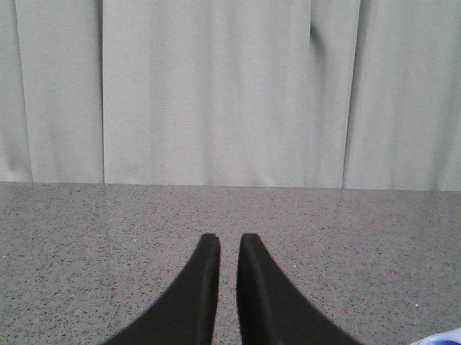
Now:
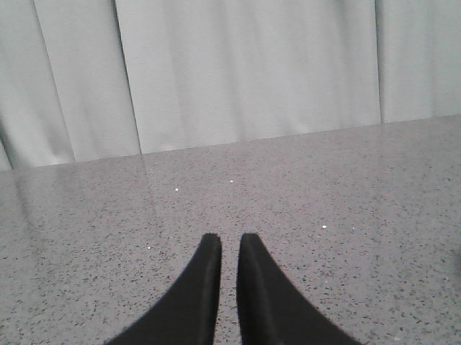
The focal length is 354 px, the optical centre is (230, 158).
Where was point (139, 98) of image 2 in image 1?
[111, 129]
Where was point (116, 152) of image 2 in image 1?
[77, 178]
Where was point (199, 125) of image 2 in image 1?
[168, 163]
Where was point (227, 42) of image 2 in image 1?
[209, 89]
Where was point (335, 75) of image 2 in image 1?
[306, 137]
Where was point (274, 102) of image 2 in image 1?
[245, 152]
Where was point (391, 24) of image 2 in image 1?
[364, 100]
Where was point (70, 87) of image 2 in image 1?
[40, 106]
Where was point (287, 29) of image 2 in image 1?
[268, 87]
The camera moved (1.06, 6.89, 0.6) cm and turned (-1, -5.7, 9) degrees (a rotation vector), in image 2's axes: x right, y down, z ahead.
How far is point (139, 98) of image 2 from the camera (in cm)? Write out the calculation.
Same point in image 1: (111, 129)
Lens distortion: small
Corrected for the turn = (111, 129) rotated by (1, 5.7, -9) degrees = (145, 139)
Shift in y = 139 − 98 = 41 px
Pixels from centre = 139 − 158 = -19 px
Depth = (focal length × move down − pixels from centre × move ahead) ÷ shift = (354 × 6.89 − (-19) × 0.6) ÷ 41 = (2439.06 − (-11.4)) ÷ 41 = 2450.46 ÷ 41 = 59.8 cm
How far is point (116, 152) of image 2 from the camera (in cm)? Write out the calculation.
Same point in image 1: (77, 178)
Lens distortion: small
Corrected for the turn = (77, 178) rotated by (1, 5.7, -9) degrees = (122, 191)
Shift in y = 191 − 152 = 39 px
Pixels from centre = 191 − 158 = 33 px
Depth = (focal length × move down − pixels from centre × move ahead) ÷ shift = (354 × 6.89 − 33 × 0.6) ÷ 39 = (2439.06 − 19.8) ÷ 39 = 2419.26 ÷ 39 = 62.0 cm
